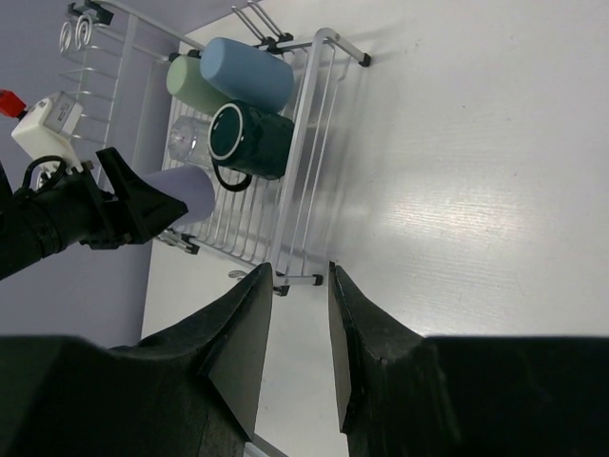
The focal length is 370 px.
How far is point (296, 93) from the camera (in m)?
0.553
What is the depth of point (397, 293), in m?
0.429
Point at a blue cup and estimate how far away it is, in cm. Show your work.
Location: (244, 71)
Edge pixels: (202, 57), (292, 91)
Size in the image = √((292 − 202)² + (91 − 57)²) = 96 px
Physical size ≈ 11.9 cm
Distance from the camera = focal length × physical size ÷ size in the image = 370 × 11.9 ÷ 96 = 45.9 cm
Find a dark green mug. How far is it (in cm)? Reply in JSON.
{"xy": [248, 138], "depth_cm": 43.3}
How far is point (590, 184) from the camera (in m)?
0.320
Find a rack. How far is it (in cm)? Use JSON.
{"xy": [261, 224], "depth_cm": 59.1}
